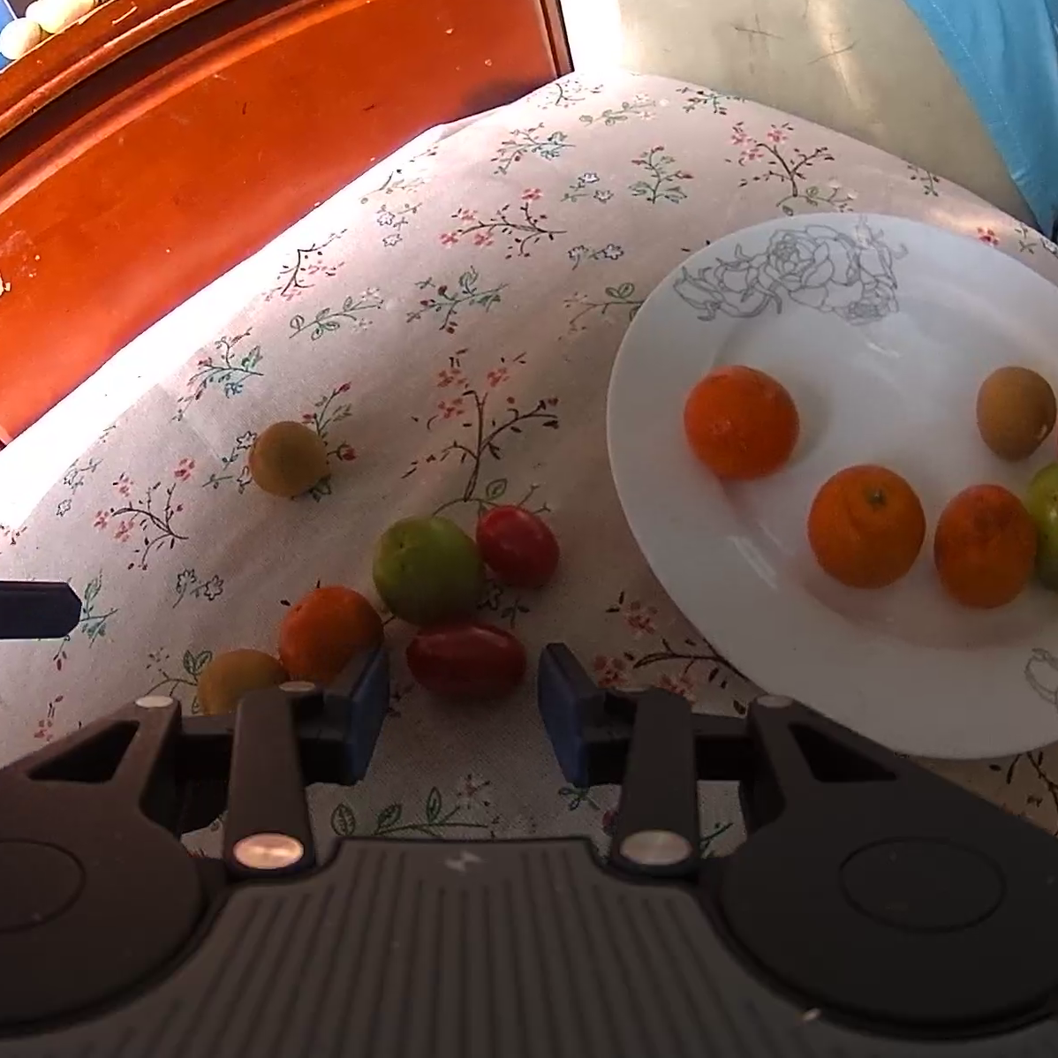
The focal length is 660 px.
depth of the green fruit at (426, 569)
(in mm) ~168 mm.
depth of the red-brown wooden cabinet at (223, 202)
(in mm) ~317 mm.
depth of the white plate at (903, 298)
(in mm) ~192 mm.
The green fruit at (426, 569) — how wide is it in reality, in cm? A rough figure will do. ~3 cm.
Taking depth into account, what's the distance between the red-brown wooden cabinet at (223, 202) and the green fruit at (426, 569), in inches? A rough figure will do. ~10 in.
